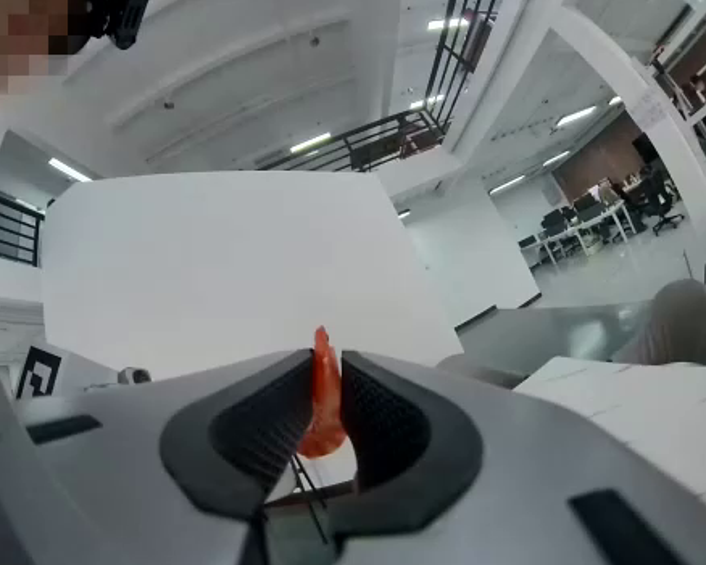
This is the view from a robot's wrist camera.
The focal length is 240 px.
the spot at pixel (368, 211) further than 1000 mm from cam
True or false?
true

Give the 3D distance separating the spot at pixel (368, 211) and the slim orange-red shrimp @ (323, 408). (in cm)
156.0 cm

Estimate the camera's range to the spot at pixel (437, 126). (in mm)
3265 mm

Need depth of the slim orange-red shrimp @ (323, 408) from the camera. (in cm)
11.2 cm

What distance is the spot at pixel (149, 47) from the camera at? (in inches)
72.6 in

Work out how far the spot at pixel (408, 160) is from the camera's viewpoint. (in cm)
320.4 cm

